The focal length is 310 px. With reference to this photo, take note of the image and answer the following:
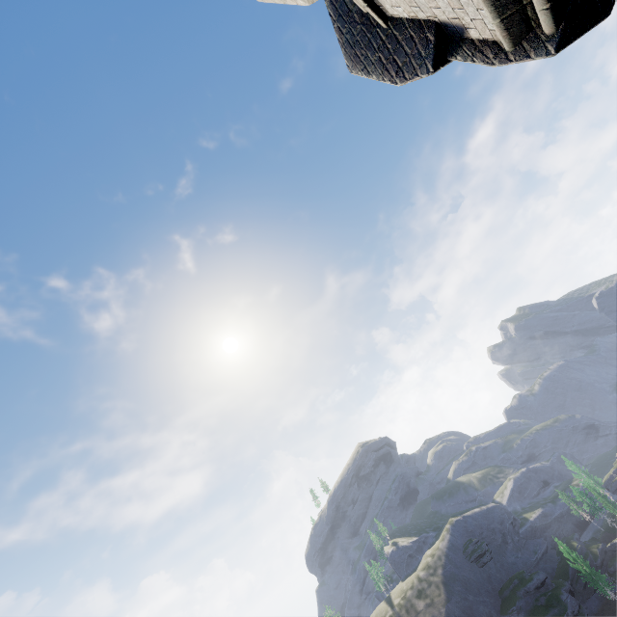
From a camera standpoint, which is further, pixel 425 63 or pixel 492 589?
pixel 492 589

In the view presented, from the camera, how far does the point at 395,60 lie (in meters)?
4.41

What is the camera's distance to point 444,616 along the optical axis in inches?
2923

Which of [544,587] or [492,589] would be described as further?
[492,589]

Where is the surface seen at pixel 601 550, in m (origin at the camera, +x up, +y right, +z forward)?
(-61.75, 74.51, 78.56)

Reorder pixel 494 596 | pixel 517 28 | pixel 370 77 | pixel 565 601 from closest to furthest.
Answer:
pixel 517 28 → pixel 370 77 → pixel 565 601 → pixel 494 596

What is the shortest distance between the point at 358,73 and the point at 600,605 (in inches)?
4653

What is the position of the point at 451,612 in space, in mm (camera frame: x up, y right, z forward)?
(-73699, 34689, 74750)

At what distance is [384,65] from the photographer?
4.61 m

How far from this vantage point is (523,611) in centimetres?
7031

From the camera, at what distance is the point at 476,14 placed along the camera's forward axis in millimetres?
3205

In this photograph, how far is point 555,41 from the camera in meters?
3.11

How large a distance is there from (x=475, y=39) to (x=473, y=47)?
0.28ft

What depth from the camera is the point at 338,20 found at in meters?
4.78

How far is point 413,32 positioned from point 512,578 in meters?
113

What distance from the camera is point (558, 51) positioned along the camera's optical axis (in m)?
3.15

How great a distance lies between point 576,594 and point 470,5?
399 feet

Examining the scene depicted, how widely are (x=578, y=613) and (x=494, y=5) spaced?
110983 millimetres

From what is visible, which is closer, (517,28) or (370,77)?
(517,28)

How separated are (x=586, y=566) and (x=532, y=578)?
12.0m

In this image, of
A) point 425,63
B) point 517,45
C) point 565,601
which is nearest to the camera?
point 517,45

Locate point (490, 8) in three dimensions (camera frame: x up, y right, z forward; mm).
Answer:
(2835, 1715, 2912)

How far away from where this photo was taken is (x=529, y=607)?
70312 millimetres
